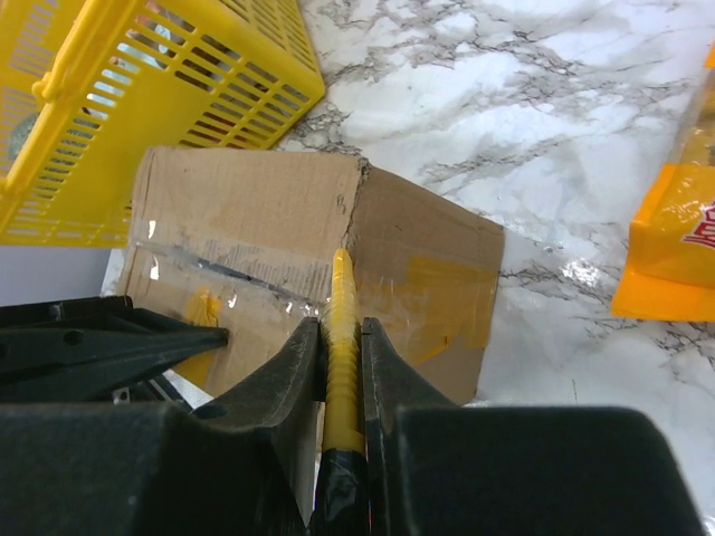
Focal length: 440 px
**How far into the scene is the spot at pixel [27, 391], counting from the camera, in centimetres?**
About 22.6cm.

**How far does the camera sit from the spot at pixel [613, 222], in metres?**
Maybe 0.302m.

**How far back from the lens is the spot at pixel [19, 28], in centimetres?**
58.5cm from the camera.

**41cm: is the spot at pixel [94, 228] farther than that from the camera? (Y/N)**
Y

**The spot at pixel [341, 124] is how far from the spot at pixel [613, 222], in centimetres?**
It's about 29.4cm.

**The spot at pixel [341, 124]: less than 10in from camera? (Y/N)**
N

